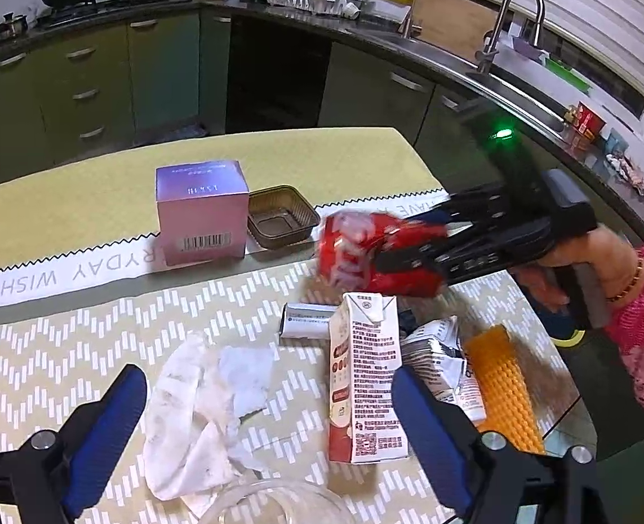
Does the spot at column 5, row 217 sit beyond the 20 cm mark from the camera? yes
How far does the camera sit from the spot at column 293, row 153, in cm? 45.9 cm
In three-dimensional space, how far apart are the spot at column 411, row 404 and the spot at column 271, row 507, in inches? 6.3 in
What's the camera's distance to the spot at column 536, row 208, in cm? 20.3 cm
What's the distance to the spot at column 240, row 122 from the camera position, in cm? 160.9 cm
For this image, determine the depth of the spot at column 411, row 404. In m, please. 0.103 m
